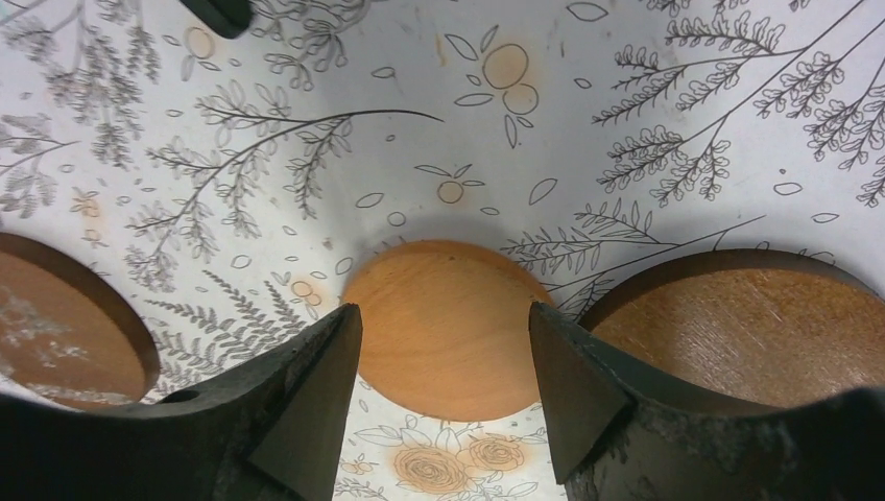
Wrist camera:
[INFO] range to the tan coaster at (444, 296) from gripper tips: 1.4 cm
